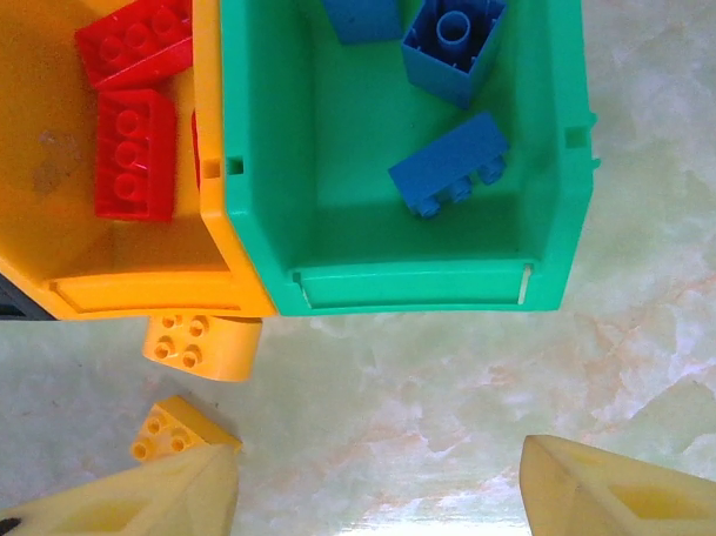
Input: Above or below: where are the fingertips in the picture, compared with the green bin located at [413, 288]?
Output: Below.
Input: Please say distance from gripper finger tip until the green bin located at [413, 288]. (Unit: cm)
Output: 10.3 cm.
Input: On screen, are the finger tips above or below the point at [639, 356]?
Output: Below.
